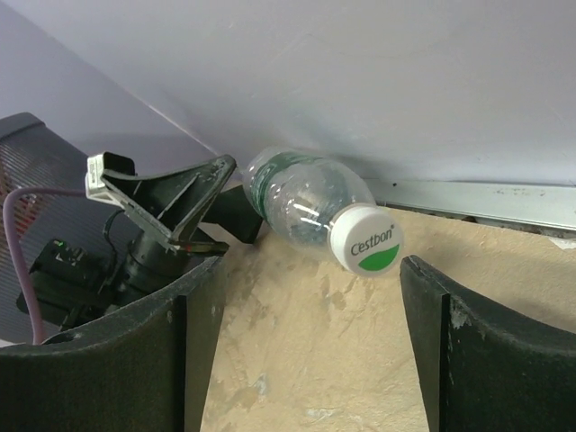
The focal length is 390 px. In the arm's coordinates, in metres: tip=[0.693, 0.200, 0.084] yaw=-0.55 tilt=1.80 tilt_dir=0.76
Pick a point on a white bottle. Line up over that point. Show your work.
White bottle: at (309, 195)
Where the gripper would land: (417, 336)
Offset right in the picture: about -0.005 m
Offset up in the picture: about 0.066 m
Picture right, in the arm's axes = (cos(yaw), sin(yaw)) = (cos(-0.55), sin(-0.55)) = (0.853, -0.523)
Picture up, in the arm's axes = (-sin(yaw), cos(yaw)) = (0.523, 0.853)
Move = offset right * picture right + offset up * picture up = -0.005 * (0.853, -0.523) + 0.066 * (0.523, 0.853) = (0.030, 0.059) m
Target = tip + move = (0.693, 0.200) + (0.030, 0.059) = (0.723, 0.259) m
Length of the move = sqrt(0.030^2 + 0.059^2) = 0.066 m
Lined up before moving (within 0.02 m)? 0.066 >= 0.02, so no
